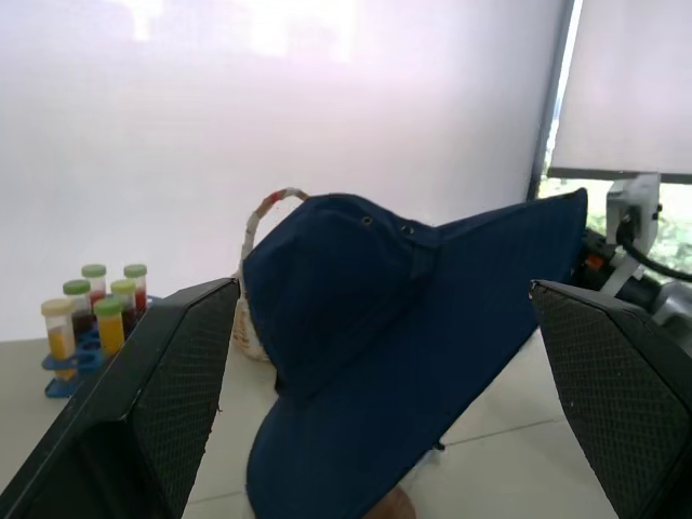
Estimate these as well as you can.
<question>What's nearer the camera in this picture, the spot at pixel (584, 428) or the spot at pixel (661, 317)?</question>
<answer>The spot at pixel (584, 428)</answer>
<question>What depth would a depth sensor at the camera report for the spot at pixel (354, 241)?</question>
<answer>Approximately 284 mm</answer>
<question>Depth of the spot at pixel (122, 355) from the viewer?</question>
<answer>Approximately 67 mm</answer>
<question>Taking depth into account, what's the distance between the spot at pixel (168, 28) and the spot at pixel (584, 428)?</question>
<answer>Approximately 832 mm</answer>
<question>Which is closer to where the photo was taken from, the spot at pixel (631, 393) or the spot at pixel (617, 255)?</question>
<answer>The spot at pixel (631, 393)</answer>
